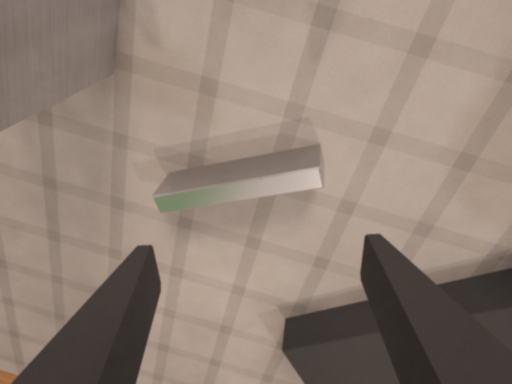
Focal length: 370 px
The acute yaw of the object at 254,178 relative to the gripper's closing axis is 13 degrees.
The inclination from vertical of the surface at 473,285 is 0 degrees.
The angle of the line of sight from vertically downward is 32 degrees.
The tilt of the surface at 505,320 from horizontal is 0 degrees.
